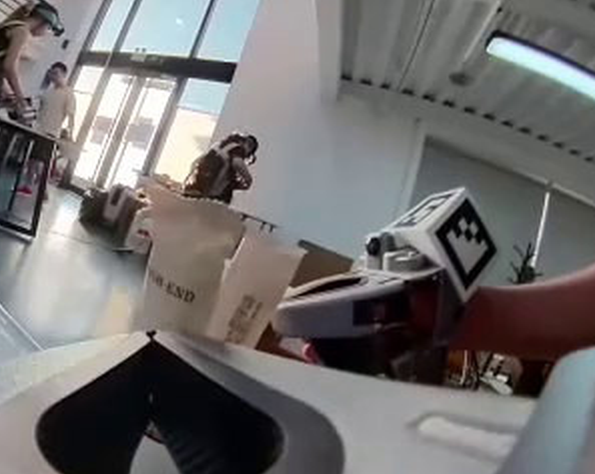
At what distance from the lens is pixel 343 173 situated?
3.469 metres

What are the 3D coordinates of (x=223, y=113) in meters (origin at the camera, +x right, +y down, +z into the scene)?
(-0.822, -1.519, 3.467)

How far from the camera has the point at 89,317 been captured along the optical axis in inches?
45.80

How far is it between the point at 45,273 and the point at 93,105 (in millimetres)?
4037

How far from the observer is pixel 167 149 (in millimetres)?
3881

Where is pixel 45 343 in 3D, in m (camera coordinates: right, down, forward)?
(-0.836, 0.434, 0.810)

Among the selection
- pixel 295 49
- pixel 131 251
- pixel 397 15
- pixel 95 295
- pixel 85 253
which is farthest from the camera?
pixel 295 49

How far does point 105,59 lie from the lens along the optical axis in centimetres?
384.5

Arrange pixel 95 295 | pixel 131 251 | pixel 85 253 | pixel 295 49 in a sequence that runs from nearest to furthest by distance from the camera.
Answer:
1. pixel 95 295
2. pixel 85 253
3. pixel 131 251
4. pixel 295 49

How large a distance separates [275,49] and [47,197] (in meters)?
3.487

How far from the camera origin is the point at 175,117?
387.7cm

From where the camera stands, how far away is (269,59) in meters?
3.441

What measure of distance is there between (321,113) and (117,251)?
2679 millimetres

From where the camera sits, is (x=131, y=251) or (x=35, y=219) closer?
(x=35, y=219)

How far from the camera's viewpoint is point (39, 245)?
151.2 centimetres

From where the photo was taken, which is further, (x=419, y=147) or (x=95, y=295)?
(x=419, y=147)

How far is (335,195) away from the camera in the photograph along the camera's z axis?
346.8 centimetres

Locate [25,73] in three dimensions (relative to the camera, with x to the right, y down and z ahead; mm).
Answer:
(-4872, -3129, 3517)

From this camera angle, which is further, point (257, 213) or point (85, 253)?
point (257, 213)

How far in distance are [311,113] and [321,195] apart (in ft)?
3.110

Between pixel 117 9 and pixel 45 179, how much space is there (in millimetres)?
4789

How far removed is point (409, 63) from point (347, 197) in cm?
146.4

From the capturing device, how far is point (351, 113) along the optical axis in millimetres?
3451
